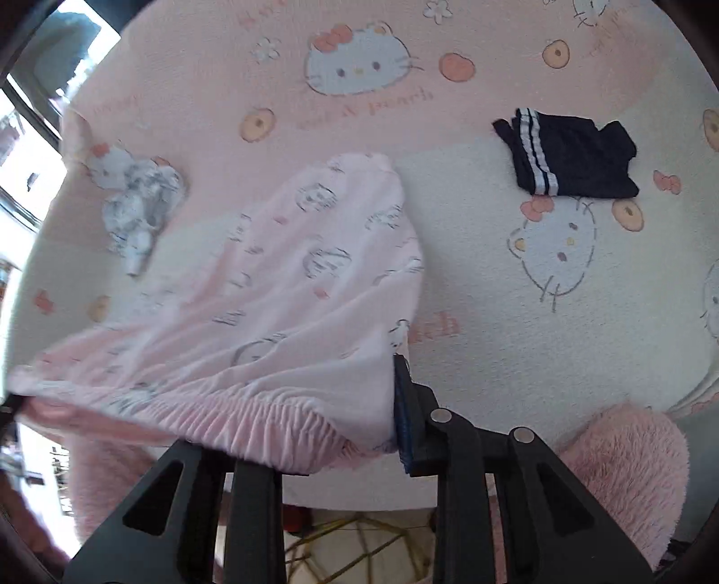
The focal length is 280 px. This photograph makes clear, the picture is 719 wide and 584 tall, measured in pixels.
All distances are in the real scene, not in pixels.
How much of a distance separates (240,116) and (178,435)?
0.51 m

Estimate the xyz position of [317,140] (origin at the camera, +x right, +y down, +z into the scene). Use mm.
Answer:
(-60, -228, 360)

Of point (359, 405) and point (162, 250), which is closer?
point (359, 405)

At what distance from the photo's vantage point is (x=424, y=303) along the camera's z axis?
0.23 m

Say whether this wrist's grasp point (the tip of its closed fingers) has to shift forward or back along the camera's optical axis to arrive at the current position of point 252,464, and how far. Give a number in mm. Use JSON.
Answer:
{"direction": "back", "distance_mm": 70}

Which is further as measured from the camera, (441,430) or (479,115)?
(479,115)

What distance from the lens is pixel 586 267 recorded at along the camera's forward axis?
19.2cm

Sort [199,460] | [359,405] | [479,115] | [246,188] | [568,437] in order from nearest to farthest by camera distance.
[199,460] < [359,405] < [568,437] < [479,115] < [246,188]

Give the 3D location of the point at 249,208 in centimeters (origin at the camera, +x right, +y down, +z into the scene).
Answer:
(-14.7, -11.8, 34.2)

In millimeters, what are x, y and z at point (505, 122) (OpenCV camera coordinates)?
(190, -223, 267)

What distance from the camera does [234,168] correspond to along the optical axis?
1.301 feet

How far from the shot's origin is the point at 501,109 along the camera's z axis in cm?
29.1

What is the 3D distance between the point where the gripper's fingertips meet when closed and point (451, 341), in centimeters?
11.0

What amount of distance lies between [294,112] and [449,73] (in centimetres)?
27.0

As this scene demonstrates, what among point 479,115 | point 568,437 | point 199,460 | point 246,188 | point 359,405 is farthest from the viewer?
point 246,188

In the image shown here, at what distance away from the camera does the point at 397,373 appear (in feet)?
0.35

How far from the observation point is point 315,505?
0.621 feet

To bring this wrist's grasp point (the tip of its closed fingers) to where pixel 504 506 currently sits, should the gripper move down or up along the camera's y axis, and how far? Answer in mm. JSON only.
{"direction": "down", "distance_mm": 20}

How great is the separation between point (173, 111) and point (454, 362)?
0.65 m

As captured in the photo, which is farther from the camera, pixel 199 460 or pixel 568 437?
pixel 568 437

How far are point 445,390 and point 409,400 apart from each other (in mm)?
126

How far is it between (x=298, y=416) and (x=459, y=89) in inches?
18.48

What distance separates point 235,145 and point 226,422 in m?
0.49

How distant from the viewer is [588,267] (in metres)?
0.19

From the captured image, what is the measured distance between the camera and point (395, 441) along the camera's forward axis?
0.09m

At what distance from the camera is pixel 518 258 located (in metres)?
0.22

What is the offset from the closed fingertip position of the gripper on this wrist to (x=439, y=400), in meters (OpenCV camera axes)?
(0.062, 0.045, 0.067)
